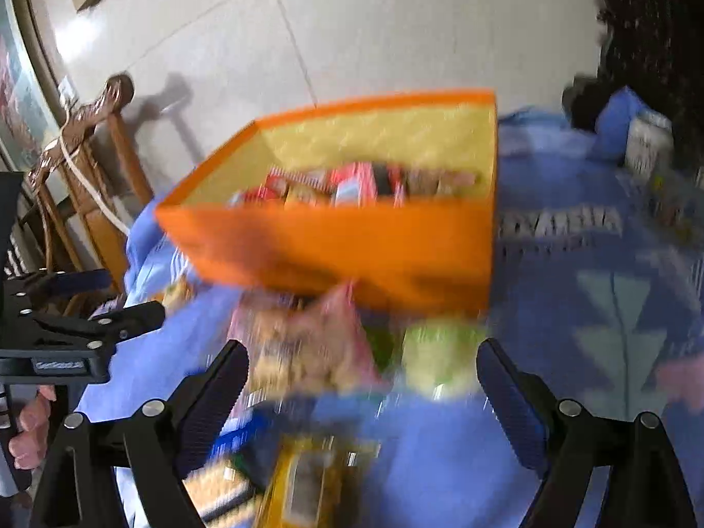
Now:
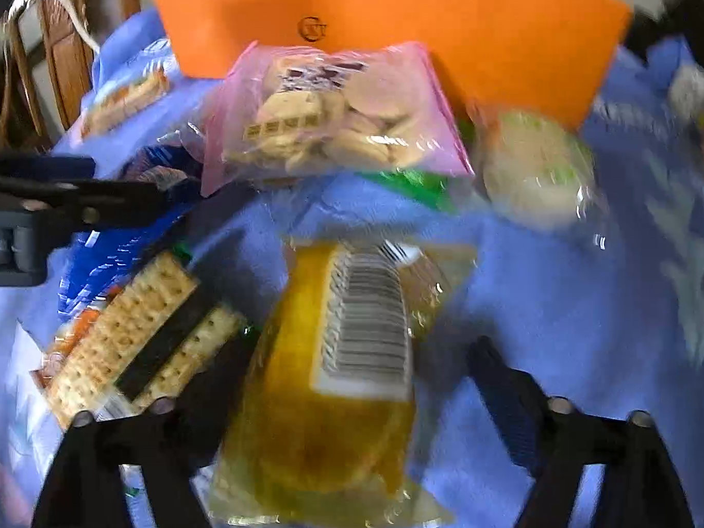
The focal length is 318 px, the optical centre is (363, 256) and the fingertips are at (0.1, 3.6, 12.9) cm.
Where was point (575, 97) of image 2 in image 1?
[473, 287]
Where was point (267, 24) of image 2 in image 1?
[251, 250]
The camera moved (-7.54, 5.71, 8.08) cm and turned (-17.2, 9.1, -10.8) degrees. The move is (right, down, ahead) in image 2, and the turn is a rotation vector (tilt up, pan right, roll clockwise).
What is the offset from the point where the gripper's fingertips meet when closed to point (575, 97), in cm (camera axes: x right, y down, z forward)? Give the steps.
Same point in image 1: (473, 287)
Lens distortion: too large to triangulate
Depth ≈ 13.1 cm
Right of the camera ≈ 11.8 cm
Down from the camera ≈ -8.8 cm
Offset = (right, down, depth) − fingertips = (11.8, -8.8, 13.1) − (0.1, 3.6, 12.9) = (11.7, -12.4, 0.2) cm
If I closed now, would that point be between the fingertips? no
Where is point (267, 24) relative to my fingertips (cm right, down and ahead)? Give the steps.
Same point in image 1: (251, 250)
Lens distortion: too large to triangulate
Depth ≈ 16.2 cm
Right of the camera ≈ -6.4 cm
Down from the camera ≈ -15.3 cm
Offset = (right, down, depth) − fingertips = (-6.4, -15.3, 16.2) − (0.1, 3.6, 12.9) = (-6.5, -18.9, 3.3) cm
If I closed now, would that point be between the fingertips? no
